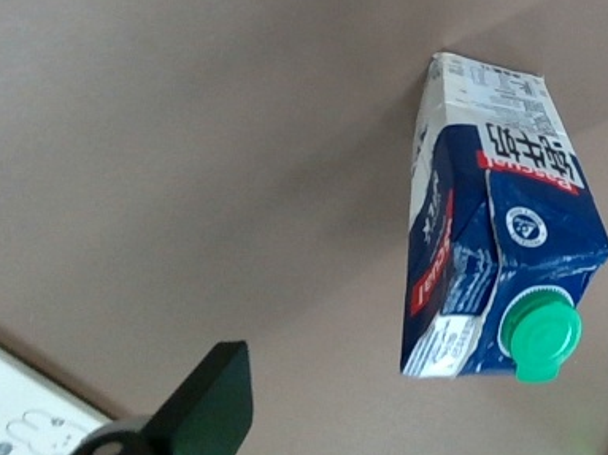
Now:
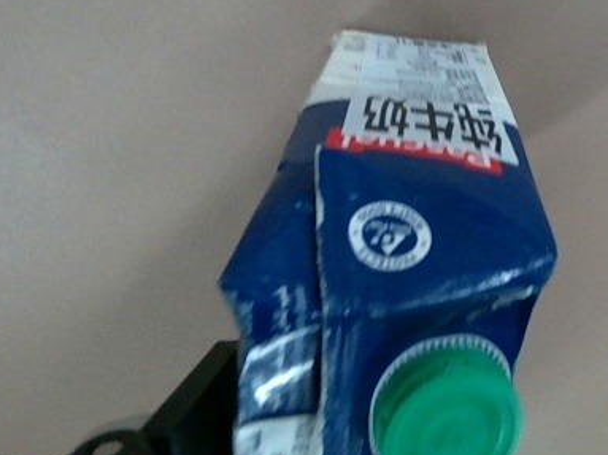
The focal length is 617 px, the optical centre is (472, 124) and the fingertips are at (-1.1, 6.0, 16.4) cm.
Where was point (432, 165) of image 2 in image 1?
[541, 185]
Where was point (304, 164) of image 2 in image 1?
[474, 176]
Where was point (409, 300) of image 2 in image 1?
[537, 264]
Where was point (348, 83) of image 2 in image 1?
[463, 106]
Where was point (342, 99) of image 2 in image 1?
[470, 124]
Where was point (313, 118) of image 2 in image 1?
[455, 136]
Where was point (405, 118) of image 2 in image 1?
[515, 146]
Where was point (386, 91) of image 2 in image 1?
[491, 117]
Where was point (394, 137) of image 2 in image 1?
[515, 162]
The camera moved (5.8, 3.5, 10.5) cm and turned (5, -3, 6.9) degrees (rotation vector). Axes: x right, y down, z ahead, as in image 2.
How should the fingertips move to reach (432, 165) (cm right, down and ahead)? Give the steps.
Match in image 1: (541, 185)
Lens distortion: small
Corrected for the turn = (541, 185) rotated by (-5, 3, -6.9) degrees = (585, 230)
Disparity in x = 585 − 432 = 153 px
Pixels from centre = 585 − 472 = 113 px
Depth = (focal length × move right − pixels from centre × move ahead) ÷ disparity = (617 × 5.8 − 113 × 10.5) ÷ 153 = (3578.6 − 1186.5) ÷ 153 = 2392.1 ÷ 153 = 15.6 cm
Right of the camera = (x − centre x) × depth ÷ focal length = (432 − 472) × 15.6 ÷ 617 = -1.0 cm
Down from the camera = (y − centre y) × depth ÷ focal length = (165 − 124) × 15.6 ÷ 617 = 1.0 cm
Offset = (right, down, depth) − fingertips = (-1.0, 1.0, 15.6) − (-1.1, 6.0, 16.4) = (0.1, -5.0, -0.8) cm
If I closed now, would that point be between the fingertips? no
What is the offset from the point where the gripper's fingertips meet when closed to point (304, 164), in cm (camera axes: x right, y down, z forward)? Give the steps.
Match in image 1: (474, 176)
Lens distortion: small
Corrected for the turn = (474, 176) rotated by (-5, 3, -6.9) degrees = (516, 228)
Disparity in x = 516 − 304 = 212 px
Pixels from centre = 516 − 472 = 44 px
Depth = (focal length × move right − pixels from centre × move ahead) ÷ disparity = (617 × 5.8 − 44 × 10.5) ÷ 212 = (3578.6 − 462) ÷ 212 = 3116.6 ÷ 212 = 14.7 cm
Right of the camera = (x − centre x) × depth ÷ focal length = (304 − 472) × 14.7 ÷ 617 = -4.0 cm
Down from the camera = (y − centre y) × depth ÷ focal length = (164 − 124) × 14.7 ÷ 617 = 1.0 cm
Offset = (right, down, depth) − fingertips = (-4.0, 1.0, 14.7) − (-1.1, 6.0, 16.4) = (-2.9, -5.0, -1.7) cm
If I closed now, would that point be between the fingertips? no
